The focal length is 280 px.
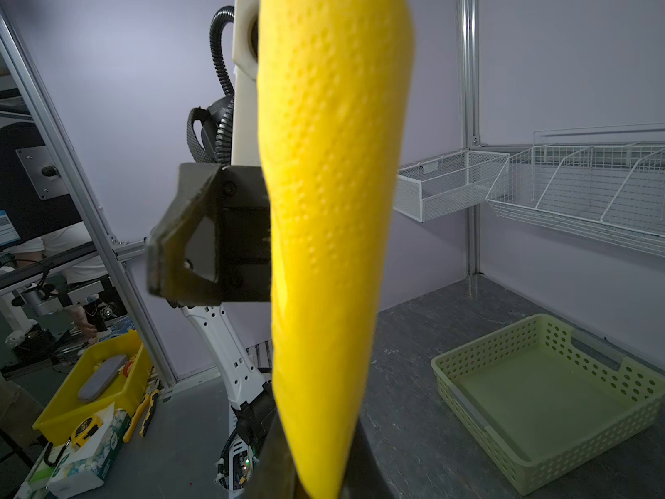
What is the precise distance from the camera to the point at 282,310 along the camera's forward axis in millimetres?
54

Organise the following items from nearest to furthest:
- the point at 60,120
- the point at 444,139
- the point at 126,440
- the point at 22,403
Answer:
the point at 60,120 < the point at 126,440 < the point at 444,139 < the point at 22,403

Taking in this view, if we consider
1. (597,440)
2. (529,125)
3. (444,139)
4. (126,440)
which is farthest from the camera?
(444,139)

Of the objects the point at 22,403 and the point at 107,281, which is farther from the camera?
the point at 22,403

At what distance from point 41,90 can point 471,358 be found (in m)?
1.016

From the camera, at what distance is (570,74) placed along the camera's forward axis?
0.606 meters

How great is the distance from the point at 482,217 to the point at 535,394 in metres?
0.514

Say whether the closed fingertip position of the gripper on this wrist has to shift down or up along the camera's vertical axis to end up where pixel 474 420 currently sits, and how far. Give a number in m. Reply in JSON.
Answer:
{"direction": "down", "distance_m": 0.216}

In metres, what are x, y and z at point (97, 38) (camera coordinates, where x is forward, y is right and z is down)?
(0.522, -0.479, -0.401)

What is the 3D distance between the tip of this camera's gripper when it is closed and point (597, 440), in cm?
57.9

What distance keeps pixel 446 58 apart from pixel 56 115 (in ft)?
3.114

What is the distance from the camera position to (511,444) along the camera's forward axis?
1.678 feet

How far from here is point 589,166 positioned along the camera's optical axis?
0.617 m

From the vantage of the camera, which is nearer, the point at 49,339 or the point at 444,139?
the point at 444,139

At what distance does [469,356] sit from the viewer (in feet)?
2.029

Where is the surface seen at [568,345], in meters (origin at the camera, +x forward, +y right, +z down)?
(0.614, 0.479, 0.183)

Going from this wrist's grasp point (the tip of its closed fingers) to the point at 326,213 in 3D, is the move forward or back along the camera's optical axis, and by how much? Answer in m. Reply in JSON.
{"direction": "back", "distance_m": 0.048}

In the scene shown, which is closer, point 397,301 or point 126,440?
point 126,440

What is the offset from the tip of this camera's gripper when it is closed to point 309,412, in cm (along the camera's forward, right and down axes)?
(-3.9, 0.3, -1.7)

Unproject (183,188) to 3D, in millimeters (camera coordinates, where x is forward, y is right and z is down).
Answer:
(108, -60, -23)

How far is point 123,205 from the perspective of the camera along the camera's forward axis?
0.624 metres

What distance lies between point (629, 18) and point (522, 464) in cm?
70.3

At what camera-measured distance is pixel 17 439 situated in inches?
50.08

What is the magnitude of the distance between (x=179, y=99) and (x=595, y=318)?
107.4 cm

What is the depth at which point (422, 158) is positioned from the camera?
850 millimetres

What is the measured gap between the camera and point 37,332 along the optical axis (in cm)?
96.6

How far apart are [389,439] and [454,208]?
52.5 centimetres
